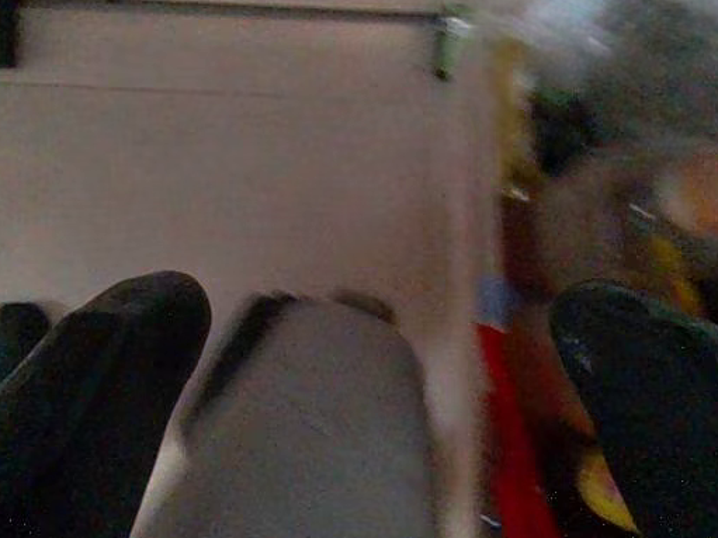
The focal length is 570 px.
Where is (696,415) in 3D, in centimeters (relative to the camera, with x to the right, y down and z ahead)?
(4.2, 1.8, 7.3)

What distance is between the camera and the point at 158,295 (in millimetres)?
86

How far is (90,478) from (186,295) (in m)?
0.036

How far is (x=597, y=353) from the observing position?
89 mm

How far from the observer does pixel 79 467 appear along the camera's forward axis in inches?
2.43

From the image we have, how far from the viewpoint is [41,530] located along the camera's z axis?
0.058 m

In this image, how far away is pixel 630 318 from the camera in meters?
0.082

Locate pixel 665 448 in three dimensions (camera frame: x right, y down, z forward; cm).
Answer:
(4.0, 2.4, 7.7)

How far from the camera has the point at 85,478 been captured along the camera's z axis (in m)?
0.063

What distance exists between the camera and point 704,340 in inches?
2.95

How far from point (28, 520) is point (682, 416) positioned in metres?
0.076

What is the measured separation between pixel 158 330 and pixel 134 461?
18 mm

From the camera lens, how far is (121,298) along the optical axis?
3.21 inches

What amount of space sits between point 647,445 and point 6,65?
2.010 feet

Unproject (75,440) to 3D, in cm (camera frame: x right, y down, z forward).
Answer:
(-3.1, 1.8, 6.1)

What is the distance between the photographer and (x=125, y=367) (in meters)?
0.071
